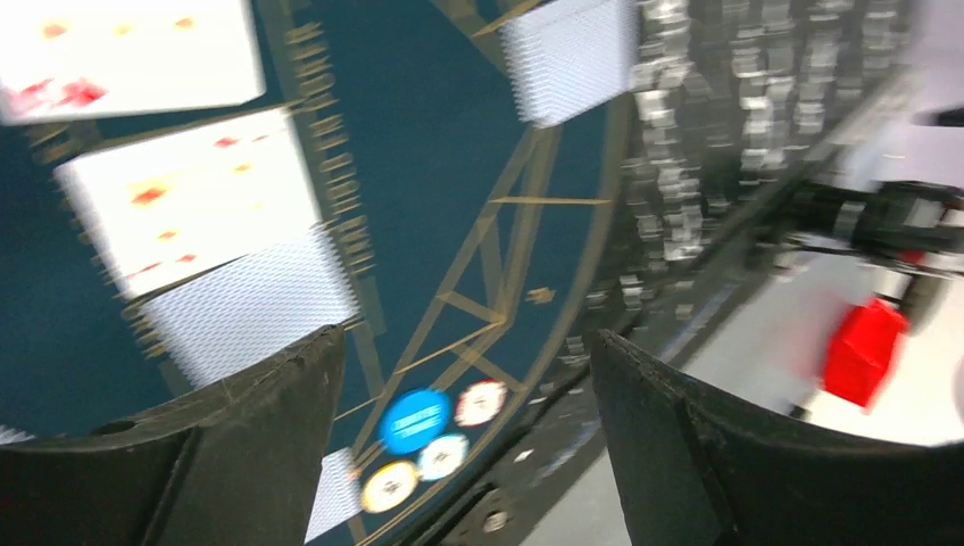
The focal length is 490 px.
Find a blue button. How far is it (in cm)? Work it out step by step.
Location: (413, 421)
Edges: (384, 446), (445, 393)
Apparent span = √((445 - 384)² + (446 - 393)²) = 81 px
Physical span ≈ 5.6 cm
Distance from the camera = focal length × physical span / apparent span = 490 × 5.6 / 81 = 33.9 cm
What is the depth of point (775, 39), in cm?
46.3
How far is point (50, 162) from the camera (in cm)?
19.1
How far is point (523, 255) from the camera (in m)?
0.36
